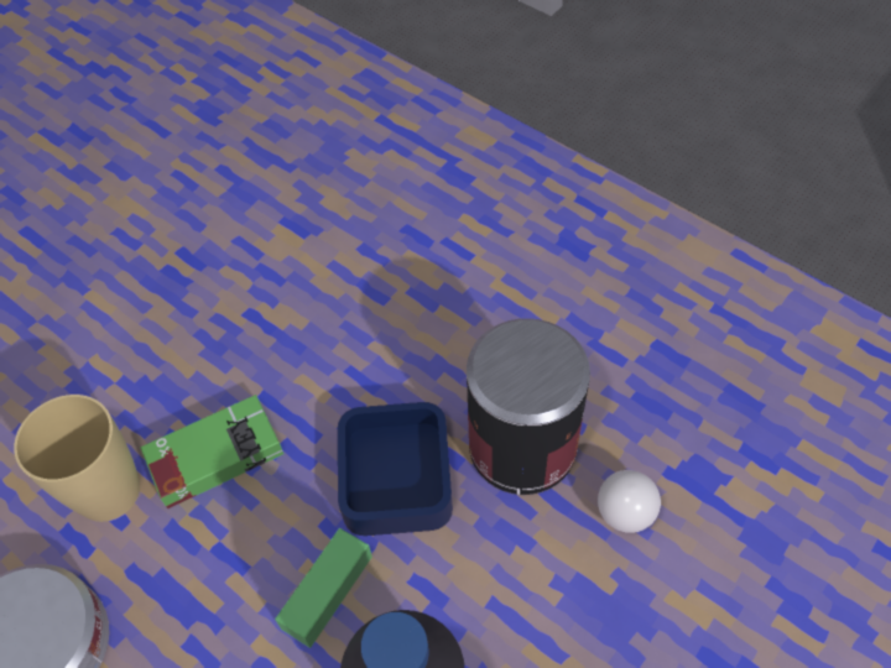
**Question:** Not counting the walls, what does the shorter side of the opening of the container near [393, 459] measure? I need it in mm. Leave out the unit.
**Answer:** 63

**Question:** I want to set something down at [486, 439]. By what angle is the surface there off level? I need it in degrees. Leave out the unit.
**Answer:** 90

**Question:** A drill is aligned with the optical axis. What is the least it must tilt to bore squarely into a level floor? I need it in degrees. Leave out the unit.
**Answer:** 33

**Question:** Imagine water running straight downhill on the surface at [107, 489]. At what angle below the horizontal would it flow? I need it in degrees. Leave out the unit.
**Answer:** 85

